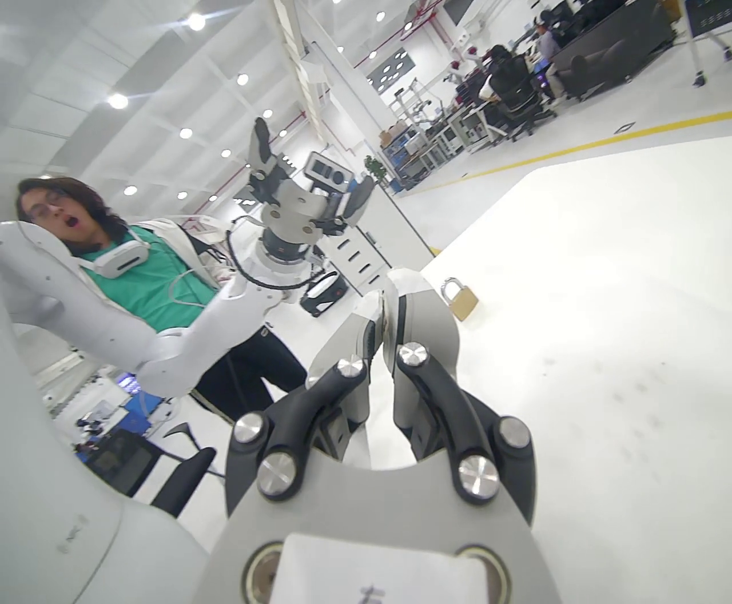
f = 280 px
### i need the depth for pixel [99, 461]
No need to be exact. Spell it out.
five feet

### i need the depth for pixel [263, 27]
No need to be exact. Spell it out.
twelve feet

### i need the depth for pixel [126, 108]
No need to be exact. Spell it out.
eleven feet

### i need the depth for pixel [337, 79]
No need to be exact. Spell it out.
fifteen feet

